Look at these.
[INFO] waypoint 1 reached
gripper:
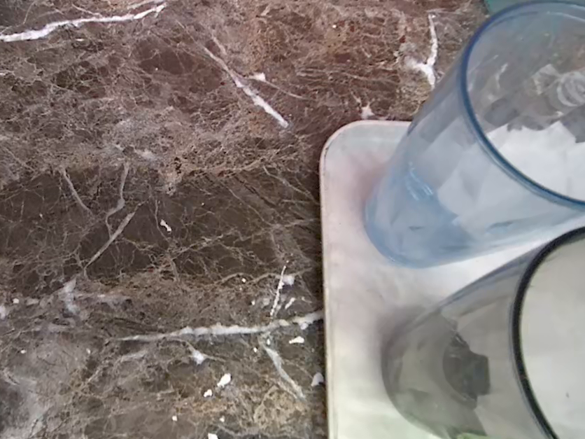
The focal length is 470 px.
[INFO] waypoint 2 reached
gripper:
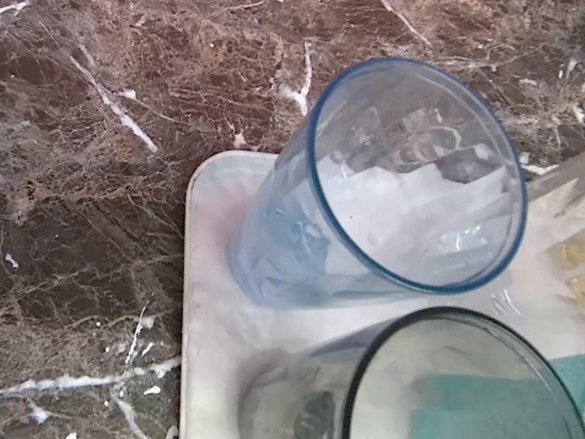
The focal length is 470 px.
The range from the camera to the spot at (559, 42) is 463 millimetres.
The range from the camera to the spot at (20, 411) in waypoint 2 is 224 millimetres.
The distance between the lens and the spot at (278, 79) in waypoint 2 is 345 millimetres.
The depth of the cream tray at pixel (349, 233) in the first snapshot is 321 millimetres.
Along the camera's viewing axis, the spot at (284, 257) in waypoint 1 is 311 millimetres out.
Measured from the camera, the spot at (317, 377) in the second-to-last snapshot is 294 millimetres away.
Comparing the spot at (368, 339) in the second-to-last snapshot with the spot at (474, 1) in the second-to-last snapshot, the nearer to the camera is the spot at (368, 339) in the second-to-last snapshot.
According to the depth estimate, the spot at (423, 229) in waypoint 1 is 259 millimetres from the camera.
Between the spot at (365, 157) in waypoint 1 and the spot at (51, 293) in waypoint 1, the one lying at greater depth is the spot at (365, 157) in waypoint 1.
